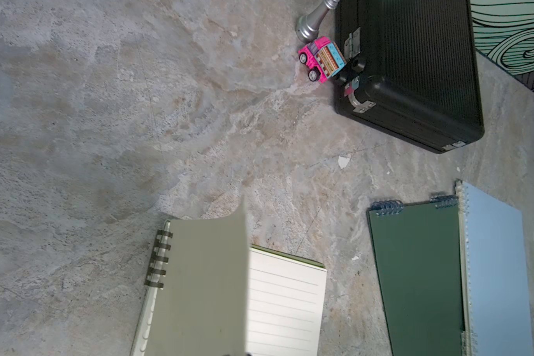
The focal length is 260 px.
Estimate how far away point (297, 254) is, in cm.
28.6
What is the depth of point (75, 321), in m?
0.199
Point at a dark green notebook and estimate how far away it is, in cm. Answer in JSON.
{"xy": [413, 232], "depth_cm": 35.7}
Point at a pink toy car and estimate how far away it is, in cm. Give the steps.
Pixel: (320, 55)
Endpoints: (312, 42), (330, 76)
Size in pixels = sqrt((330 - 312)^2 + (76 - 42)^2) = 38 px
True size: about 4.3 cm
Depth = focal length * true size / size in pixels = 260 * 4.3 / 38 = 29.4 cm
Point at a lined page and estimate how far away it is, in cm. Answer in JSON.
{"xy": [286, 282], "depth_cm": 27.3}
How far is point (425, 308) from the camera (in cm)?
34.6
